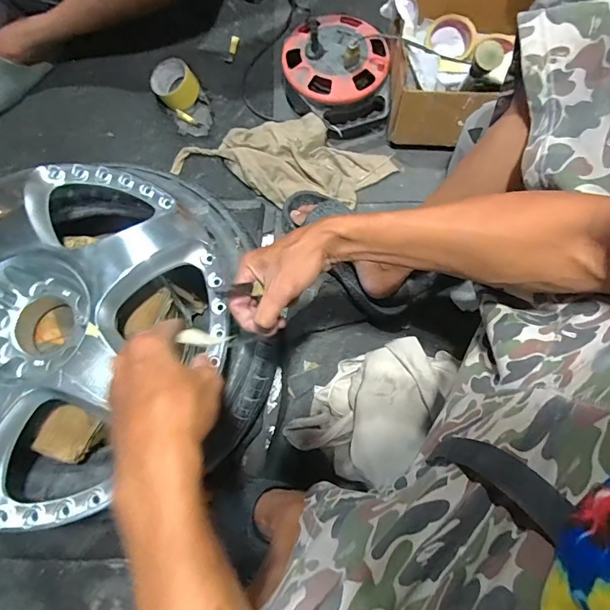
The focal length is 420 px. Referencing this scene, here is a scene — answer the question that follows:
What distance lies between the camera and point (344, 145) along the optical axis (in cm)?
87.2

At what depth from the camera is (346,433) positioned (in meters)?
0.650

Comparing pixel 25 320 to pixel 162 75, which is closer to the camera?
pixel 25 320

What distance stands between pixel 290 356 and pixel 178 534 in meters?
0.525

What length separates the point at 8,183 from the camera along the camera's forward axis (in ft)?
1.822

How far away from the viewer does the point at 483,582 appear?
0.802ft

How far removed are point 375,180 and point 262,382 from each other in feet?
1.517

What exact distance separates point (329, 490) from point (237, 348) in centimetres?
23.7

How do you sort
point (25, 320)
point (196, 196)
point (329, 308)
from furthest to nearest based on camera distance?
point (329, 308) → point (196, 196) → point (25, 320)

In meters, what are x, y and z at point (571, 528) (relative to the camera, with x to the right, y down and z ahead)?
(0.128, 0.108, 0.204)

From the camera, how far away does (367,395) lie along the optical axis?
0.610m

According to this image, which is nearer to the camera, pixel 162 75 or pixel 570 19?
pixel 570 19

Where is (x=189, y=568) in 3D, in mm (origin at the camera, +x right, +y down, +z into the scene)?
(-55, 125, 200)

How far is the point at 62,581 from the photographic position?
646mm

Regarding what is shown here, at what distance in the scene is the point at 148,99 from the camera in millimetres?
888

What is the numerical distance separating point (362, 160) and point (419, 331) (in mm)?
354

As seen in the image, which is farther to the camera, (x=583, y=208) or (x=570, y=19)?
(x=570, y=19)

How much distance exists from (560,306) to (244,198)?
0.596 meters

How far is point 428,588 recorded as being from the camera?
0.250 m

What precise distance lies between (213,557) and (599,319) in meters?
0.343

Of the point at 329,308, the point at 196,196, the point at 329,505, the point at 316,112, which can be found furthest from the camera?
the point at 316,112

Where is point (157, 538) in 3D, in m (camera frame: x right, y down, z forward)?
(-0.073, 0.115, 0.209)

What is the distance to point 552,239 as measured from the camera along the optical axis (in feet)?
1.116
